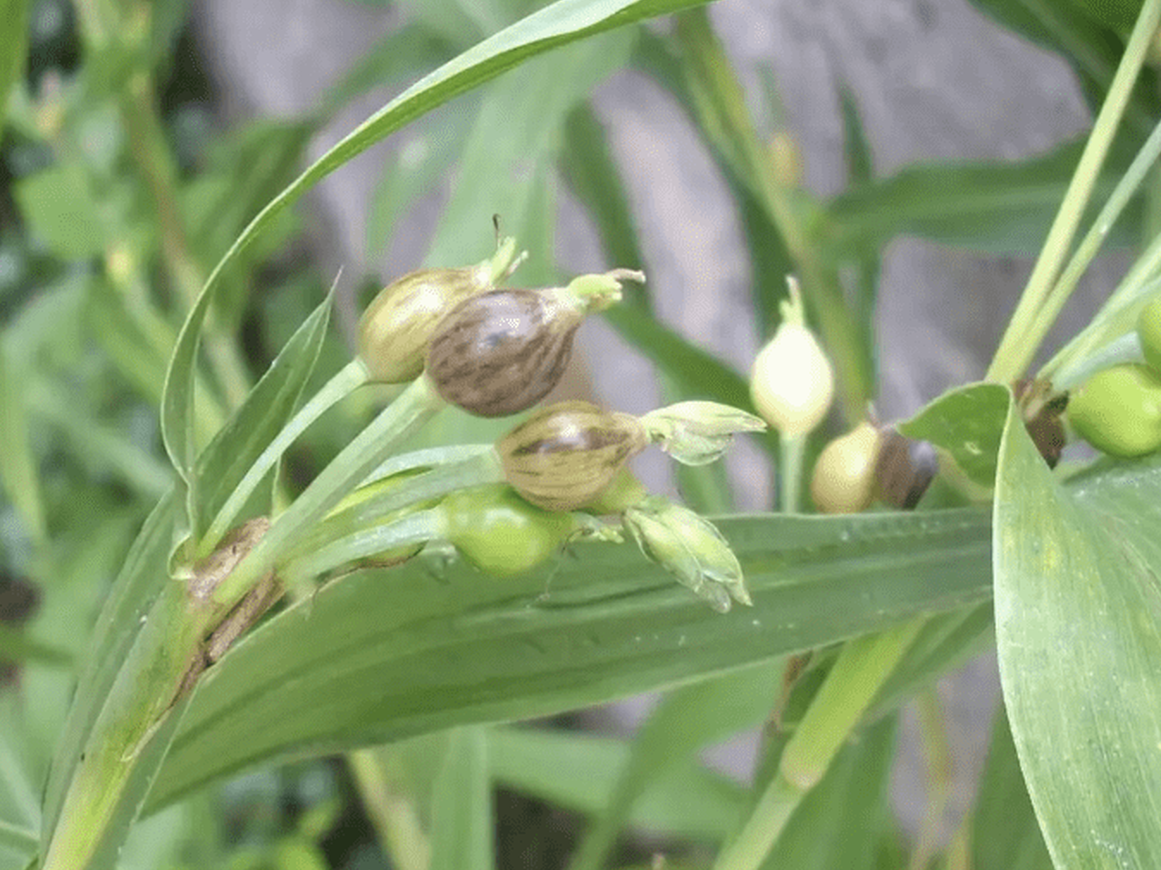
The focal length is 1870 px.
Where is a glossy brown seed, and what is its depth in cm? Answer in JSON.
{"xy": [502, 350], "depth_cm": 12.0}
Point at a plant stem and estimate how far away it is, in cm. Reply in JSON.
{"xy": [1086, 174], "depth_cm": 14.5}
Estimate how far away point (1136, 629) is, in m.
0.127
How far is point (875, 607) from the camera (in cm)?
14.7
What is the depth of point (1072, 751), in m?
0.121
